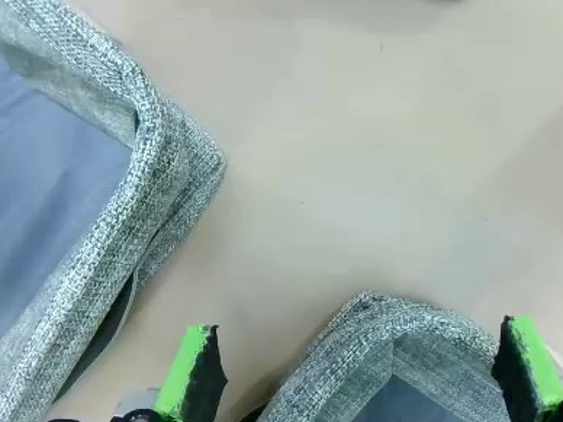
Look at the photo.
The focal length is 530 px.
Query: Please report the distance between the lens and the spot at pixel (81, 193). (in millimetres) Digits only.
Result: 259
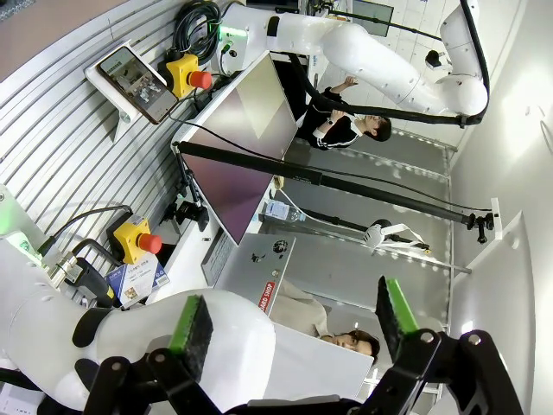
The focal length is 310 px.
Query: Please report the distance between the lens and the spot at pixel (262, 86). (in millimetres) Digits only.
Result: 989
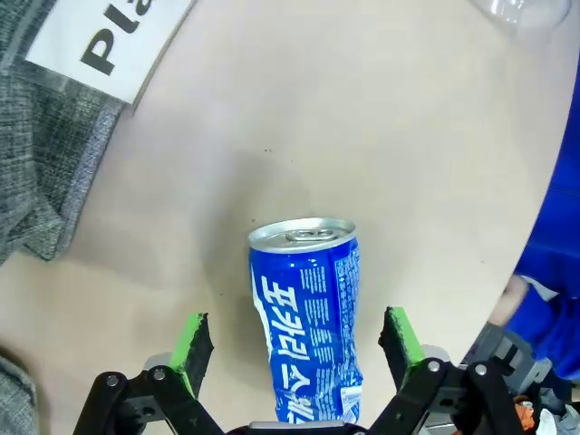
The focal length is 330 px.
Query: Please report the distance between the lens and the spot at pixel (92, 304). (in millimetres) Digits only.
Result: 163
